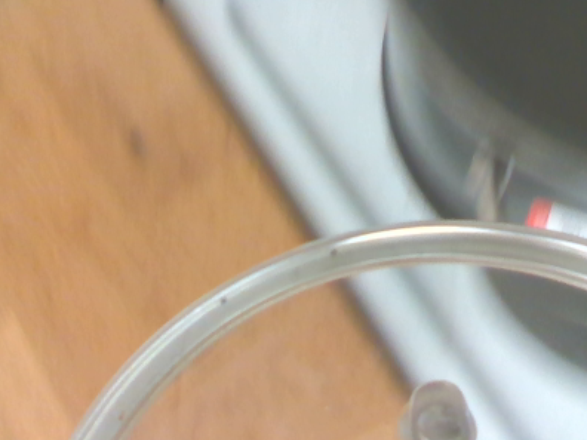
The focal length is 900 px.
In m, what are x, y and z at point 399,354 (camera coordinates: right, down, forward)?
(0.036, 0.046, 0.305)

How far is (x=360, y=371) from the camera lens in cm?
30.5

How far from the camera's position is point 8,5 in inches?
13.77

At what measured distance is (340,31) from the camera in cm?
33.8

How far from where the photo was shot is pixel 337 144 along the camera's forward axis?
1.074 ft

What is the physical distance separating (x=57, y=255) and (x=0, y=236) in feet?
0.075

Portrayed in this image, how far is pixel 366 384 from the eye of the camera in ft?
0.996

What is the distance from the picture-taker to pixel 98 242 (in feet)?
1.062

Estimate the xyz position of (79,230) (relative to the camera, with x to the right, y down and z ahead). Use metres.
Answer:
(-0.078, 0.004, 0.325)

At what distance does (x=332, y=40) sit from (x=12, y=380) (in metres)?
0.169

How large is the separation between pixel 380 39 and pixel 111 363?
153 mm

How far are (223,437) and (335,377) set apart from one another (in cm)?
4.3

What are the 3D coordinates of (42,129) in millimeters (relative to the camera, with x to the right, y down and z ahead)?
(-94, -34, 336)

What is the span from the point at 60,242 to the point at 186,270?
1.89 inches

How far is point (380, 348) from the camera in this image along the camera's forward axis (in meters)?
0.306

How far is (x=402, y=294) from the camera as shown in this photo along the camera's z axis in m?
0.311

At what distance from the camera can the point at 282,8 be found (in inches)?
13.47

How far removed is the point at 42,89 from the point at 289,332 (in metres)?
0.133
